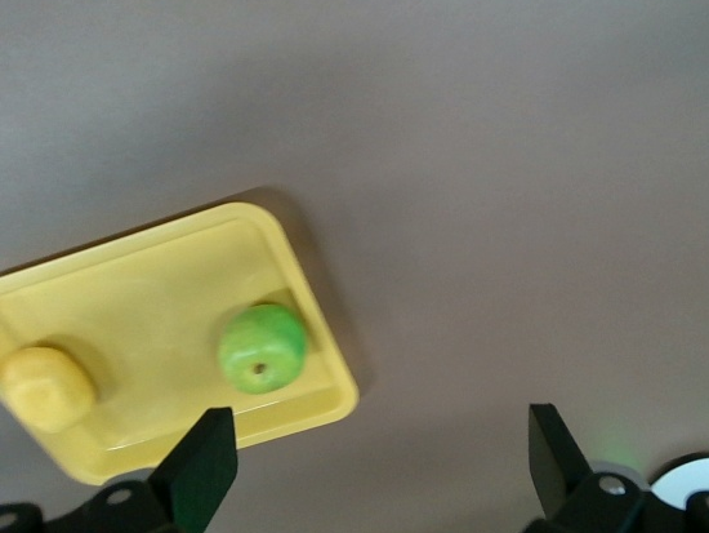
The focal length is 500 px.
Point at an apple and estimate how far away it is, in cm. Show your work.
Location: (263, 347)
Edges: (219, 365), (306, 332)
Apparent size = sqrt((306 - 219)^2 + (365 - 332)^2) = 93 px
Real size ≈ 8.2 cm
Distance from the camera = focal length * real size / apparent size = 500 * 8.2 / 93 = 44.1 cm
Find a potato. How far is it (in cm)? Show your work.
Location: (45, 389)
Edges: (16, 352), (75, 423)
Apparent size = sqrt((75 - 16)^2 + (423 - 352)^2) = 92 px
Real size ≈ 9.1 cm
Distance from the camera = focal length * real size / apparent size = 500 * 9.1 / 92 = 49.5 cm
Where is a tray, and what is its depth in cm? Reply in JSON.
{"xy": [142, 296], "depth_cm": 48.5}
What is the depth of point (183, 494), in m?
0.12
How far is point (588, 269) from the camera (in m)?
0.51
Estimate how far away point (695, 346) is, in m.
0.56
